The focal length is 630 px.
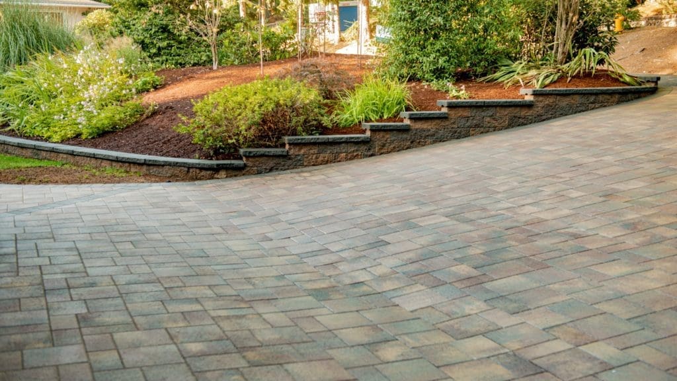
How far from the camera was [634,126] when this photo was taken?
24.5ft

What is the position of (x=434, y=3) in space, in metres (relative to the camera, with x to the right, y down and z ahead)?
(1.41, -2.74, 9.25)

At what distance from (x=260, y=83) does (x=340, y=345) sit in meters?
5.76

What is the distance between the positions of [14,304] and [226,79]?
8221 mm

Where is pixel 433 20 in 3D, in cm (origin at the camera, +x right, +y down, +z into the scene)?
(138, -248, 920)

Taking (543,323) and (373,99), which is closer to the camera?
(543,323)

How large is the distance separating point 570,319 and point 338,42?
25924mm

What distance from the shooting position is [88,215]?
5695 mm

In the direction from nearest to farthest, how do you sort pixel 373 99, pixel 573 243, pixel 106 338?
pixel 106 338 → pixel 573 243 → pixel 373 99

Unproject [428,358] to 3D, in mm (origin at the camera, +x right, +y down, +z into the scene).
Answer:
(443, 833, 3125)

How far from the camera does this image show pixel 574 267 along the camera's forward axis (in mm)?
4043

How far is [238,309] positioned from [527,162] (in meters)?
4.02

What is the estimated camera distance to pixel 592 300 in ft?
11.7

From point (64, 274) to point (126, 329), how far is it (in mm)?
1024

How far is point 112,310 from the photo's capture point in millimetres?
3564

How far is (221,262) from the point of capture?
4598 millimetres

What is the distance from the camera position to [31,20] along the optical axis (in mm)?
12844

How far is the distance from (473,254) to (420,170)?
2650 millimetres

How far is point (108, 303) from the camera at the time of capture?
3666 mm

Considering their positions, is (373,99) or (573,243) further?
(373,99)

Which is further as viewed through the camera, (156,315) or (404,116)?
(404,116)

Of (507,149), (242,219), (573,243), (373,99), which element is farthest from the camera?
(373,99)

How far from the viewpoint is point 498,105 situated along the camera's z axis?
333 inches
